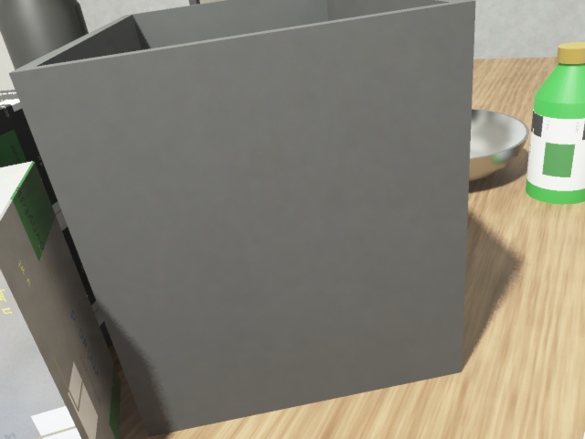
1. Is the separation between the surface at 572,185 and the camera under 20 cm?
no
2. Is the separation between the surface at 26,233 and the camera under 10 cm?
no
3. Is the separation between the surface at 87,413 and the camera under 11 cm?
no
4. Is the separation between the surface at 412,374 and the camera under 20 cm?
no
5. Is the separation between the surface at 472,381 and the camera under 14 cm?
no
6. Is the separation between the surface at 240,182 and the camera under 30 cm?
yes
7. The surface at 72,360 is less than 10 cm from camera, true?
no
